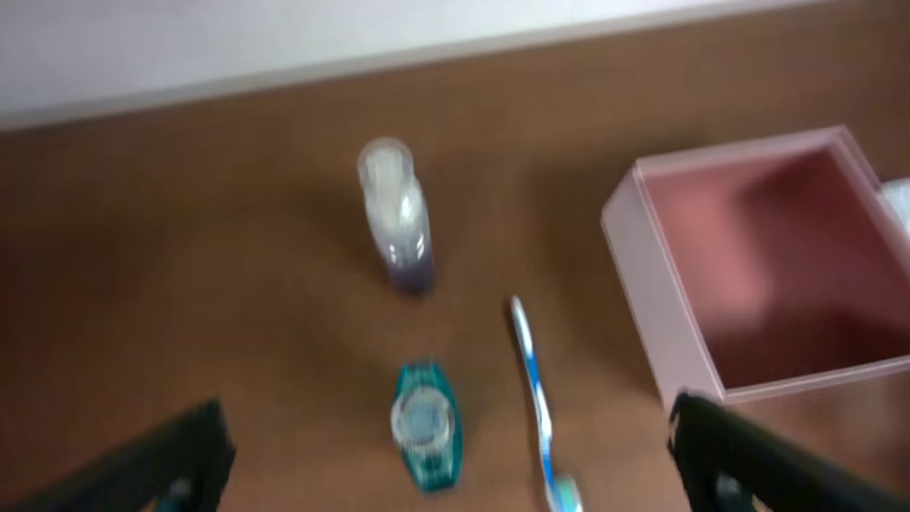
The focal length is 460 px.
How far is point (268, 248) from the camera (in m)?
0.451
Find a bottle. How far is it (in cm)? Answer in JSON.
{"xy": [393, 194], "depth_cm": 29.6}
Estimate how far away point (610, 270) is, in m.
0.442
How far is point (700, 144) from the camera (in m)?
0.495
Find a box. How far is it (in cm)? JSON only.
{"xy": [757, 236], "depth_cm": 45.4}
